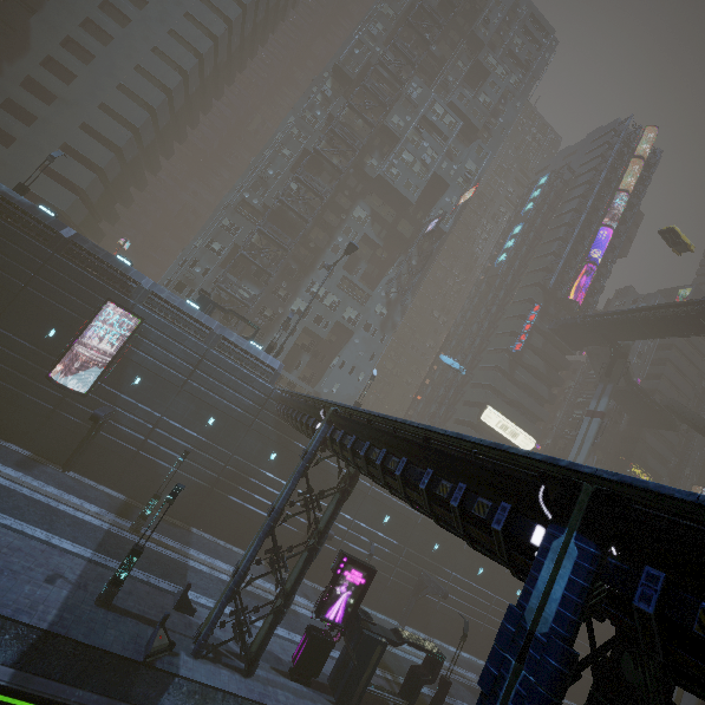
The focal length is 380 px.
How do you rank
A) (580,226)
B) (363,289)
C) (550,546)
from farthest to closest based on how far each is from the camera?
(580,226) → (363,289) → (550,546)

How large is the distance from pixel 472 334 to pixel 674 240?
2874 cm

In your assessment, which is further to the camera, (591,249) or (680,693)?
(591,249)

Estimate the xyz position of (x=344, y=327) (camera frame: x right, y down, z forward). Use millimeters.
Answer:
(-1134, -3235, 49559)

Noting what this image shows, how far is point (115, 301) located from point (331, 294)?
86.5 ft

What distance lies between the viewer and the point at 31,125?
3732 cm

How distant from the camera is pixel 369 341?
49657 millimetres

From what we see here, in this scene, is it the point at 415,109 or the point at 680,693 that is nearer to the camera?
the point at 680,693

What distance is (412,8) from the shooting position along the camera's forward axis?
55.0 m

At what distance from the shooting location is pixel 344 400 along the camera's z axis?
48072mm

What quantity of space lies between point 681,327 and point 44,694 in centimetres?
5792

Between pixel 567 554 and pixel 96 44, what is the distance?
189 feet

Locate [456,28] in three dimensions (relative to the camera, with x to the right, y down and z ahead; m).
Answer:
(15.52, -48.49, 56.94)

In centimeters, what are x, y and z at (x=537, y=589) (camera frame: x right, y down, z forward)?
(298, 382, 611)

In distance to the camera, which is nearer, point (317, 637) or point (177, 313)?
point (317, 637)

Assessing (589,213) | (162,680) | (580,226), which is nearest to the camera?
(162,680)

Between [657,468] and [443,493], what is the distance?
240ft

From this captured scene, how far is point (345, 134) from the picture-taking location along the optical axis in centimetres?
4917

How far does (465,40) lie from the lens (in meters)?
57.0

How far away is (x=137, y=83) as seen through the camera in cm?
4075

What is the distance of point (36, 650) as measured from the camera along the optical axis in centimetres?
1277

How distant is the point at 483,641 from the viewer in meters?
37.5

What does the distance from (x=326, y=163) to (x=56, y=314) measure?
34.3 meters
